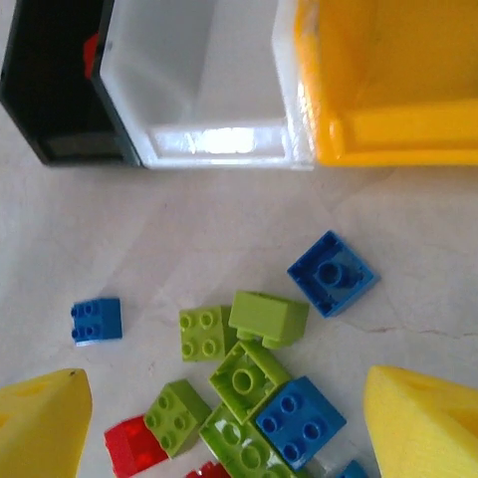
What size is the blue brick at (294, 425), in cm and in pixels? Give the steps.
Real size ≈ 3.6 cm
Edge pixels: (274, 446), (324, 396)
Apparent size = √((324 − 274)² + (446 − 396)²) = 71 px
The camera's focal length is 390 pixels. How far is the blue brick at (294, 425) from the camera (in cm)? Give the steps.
Distance from the camera = focal length × real size ÷ apparent size = 390 × 3.6 ÷ 71 = 19.8 cm
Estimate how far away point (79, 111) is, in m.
0.34
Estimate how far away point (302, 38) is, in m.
0.16
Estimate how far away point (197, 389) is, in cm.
25.3
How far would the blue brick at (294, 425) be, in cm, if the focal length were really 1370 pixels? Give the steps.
Distance from the camera = focal length × real size ÷ apparent size = 1370 × 3.6 ÷ 71 = 69.5 cm
